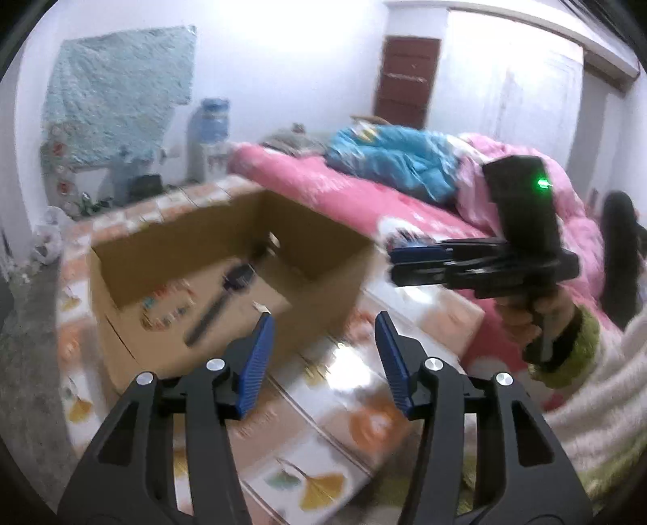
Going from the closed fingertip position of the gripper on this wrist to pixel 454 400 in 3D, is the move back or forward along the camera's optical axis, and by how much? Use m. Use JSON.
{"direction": "back", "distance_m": 0.071}

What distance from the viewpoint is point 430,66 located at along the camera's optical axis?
6.837 ft

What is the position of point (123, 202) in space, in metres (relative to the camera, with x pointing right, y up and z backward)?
(-1.623, 0.443, -1.474)

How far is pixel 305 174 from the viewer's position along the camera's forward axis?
0.72m

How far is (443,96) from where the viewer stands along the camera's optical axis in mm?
2151

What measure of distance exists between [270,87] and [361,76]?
130.1 cm

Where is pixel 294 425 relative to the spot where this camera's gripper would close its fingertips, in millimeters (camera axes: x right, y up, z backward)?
(-30, -135, -77)

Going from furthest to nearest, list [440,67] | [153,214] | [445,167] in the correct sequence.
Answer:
1. [440,67]
2. [445,167]
3. [153,214]

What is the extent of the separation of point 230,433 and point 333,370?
0.457 ft

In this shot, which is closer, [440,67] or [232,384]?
[232,384]

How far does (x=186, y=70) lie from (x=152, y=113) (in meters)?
0.45

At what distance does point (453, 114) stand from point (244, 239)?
2.83 meters

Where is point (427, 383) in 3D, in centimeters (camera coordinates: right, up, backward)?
(3.5, -4.3, -7.3)

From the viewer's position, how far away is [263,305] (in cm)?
33.3

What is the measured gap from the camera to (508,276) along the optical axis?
0.13m

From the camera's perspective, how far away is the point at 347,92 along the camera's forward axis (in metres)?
2.48

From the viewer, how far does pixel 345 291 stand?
282mm

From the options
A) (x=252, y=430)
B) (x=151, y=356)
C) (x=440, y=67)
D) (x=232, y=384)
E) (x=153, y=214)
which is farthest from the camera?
(x=440, y=67)

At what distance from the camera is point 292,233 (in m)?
0.39

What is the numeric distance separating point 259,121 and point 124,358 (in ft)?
7.81

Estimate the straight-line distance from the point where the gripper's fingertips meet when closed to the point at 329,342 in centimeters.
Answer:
18.7

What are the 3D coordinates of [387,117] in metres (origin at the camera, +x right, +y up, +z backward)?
(0.799, 1.810, -2.767)

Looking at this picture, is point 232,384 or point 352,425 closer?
point 232,384

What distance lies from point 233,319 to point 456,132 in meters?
2.89

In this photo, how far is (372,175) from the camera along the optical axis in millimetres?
800

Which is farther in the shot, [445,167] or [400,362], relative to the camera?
[445,167]

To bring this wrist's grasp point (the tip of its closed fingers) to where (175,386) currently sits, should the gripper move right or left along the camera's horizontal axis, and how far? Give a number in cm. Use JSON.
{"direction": "left", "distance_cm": 5.1}
